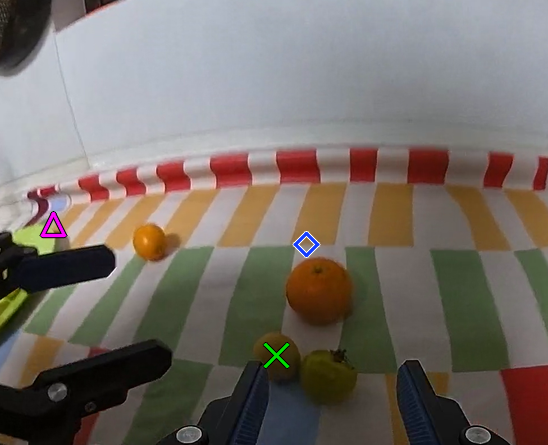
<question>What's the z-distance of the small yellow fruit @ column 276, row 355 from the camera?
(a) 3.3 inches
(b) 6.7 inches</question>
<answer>b</answer>
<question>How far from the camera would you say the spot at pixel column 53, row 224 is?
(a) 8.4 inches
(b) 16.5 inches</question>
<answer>b</answer>
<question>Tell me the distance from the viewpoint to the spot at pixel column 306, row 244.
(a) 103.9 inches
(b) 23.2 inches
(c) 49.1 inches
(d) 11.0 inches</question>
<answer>d</answer>
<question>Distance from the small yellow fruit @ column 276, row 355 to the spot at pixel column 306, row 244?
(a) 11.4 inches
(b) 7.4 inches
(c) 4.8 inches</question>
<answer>c</answer>
